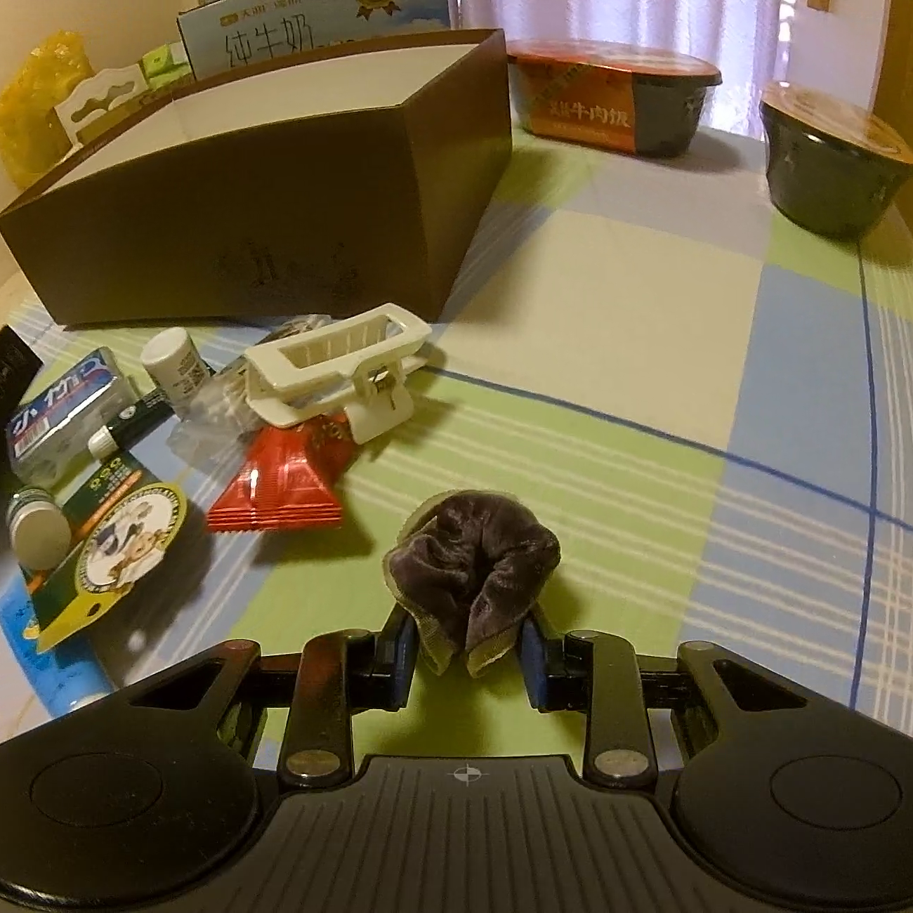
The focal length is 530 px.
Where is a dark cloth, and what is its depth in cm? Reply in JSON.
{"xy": [473, 559], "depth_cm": 12.7}
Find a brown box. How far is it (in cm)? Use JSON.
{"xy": [329, 179], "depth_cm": 19.6}
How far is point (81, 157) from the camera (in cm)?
28.6
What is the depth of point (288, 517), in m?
0.176
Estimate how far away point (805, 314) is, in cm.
24.5
